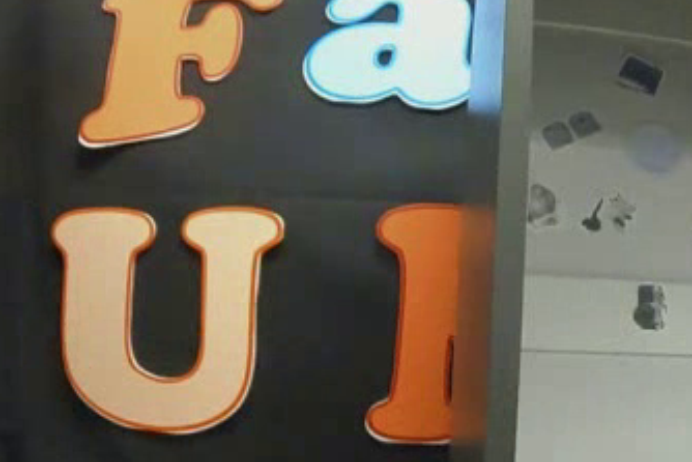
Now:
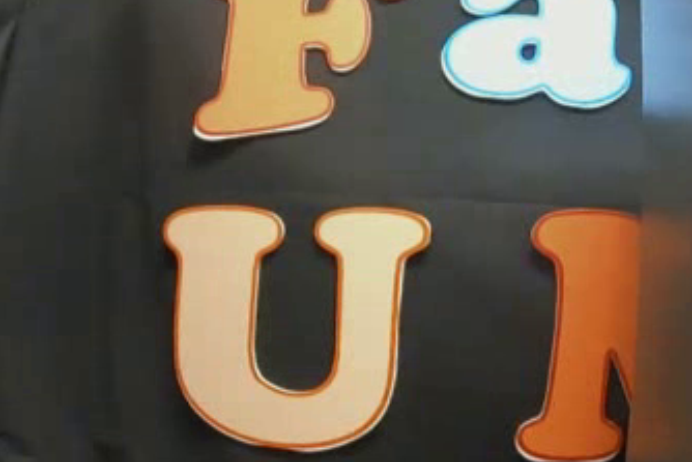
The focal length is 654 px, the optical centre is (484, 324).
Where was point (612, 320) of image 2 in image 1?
[450, 308]
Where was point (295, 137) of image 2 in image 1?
[169, 143]
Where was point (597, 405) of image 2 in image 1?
[440, 388]
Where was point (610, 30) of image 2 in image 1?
[462, 34]
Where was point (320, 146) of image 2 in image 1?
[191, 150]
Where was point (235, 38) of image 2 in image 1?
[119, 51]
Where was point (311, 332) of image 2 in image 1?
[180, 323]
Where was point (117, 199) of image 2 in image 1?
[12, 203]
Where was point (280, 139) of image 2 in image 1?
[156, 145]
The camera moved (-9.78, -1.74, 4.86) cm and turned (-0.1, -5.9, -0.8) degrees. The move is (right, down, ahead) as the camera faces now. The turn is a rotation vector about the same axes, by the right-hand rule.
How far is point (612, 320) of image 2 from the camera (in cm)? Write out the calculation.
Match in image 1: (450, 308)
Lens distortion: small
Corrected for the turn = (450, 308) rotated by (0.1, 5.9, 0.8) degrees = (518, 307)
Shift in x = 518 - 612 = -94 px
Pixels from centre = 518 - 484 = 34 px
Depth = (focal length * move right - pixels from centre * move ahead) / shift = (654 * (-9.78) - 34 * 4.86) / (-94) = (-6396.12 - 165.24) / (-94) = -6561.36 / (-94) = 69.8 cm
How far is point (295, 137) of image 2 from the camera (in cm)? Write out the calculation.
Match in image 1: (169, 143)
Lens distortion: too large to triangulate
Depth ~ 72.7 cm
